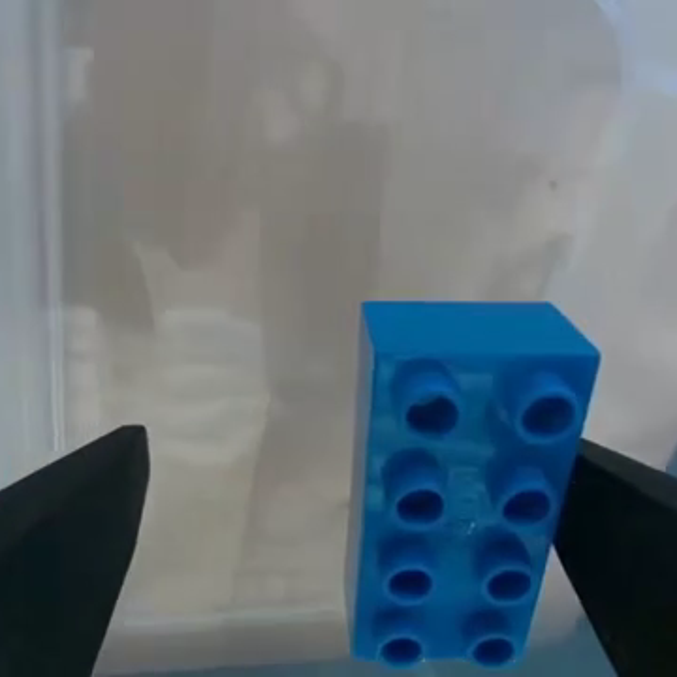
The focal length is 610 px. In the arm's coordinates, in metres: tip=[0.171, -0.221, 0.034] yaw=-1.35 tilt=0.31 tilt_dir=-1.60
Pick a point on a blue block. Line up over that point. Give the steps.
Blue block: at (476, 369)
Going straight down, the gripper lands at: (336, 450)
Gap right in the picture ≈ 0.007 m
Gap up in the picture ≈ 0.028 m
Picture right, in the arm's axes = (cos(yaw), sin(yaw)) = (cos(-1.35), sin(-1.35)) = (0.219, -0.976)
Picture up, in the arm's axes = (-sin(yaw), cos(yaw)) = (0.976, 0.219)
Move = gap right × picture right + gap up × picture up = 0.007 × (0.219, -0.976) + 0.028 × (0.976, 0.219) = (0.029, -0.001) m
Target = tip + move = (0.171, -0.221) + (0.029, -0.001) = (0.200, -0.222) m
Length of the move = √(0.029² + (-0.001)²) = 0.029 m
Lined up before moving (within 0.02 m)? 0.029 ≥ 0.02, so no
